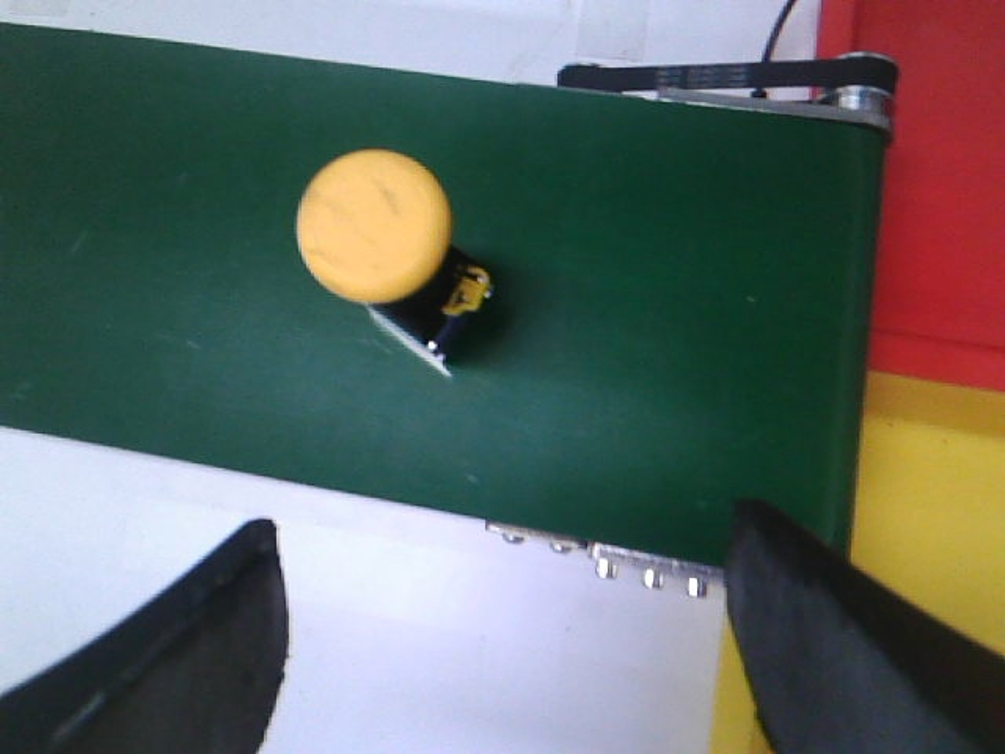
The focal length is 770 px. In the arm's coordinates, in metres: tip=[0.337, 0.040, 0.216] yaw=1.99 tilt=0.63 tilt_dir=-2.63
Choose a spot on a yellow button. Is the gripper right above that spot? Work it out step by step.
Yellow button: pixel (374, 211)
Spot straight below the gripper: (553, 572)
Error right in the picture: about -0.032 m
Error up in the picture: about 0.078 m
Picture right, in the arm's axes = (cos(yaw), sin(yaw)) = (cos(1.99), sin(1.99)) = (-0.407, 0.913)
Picture up, in the arm's axes = (-sin(yaw), cos(yaw)) = (-0.913, -0.407)
Move = error right * picture right + error up * picture up = -0.032 * (-0.407, 0.913) + 0.078 * (-0.913, -0.407) = (-0.058, -0.061) m
Goal = tip + move = (0.337, 0.040) + (-0.058, -0.061) = (0.279, -0.021) m
Distance to move = sqrt((-0.058)^2 + (-0.061)^2) = 0.084 m
Lined up (within 0.02 m)? 0.084 >= 0.02, so no
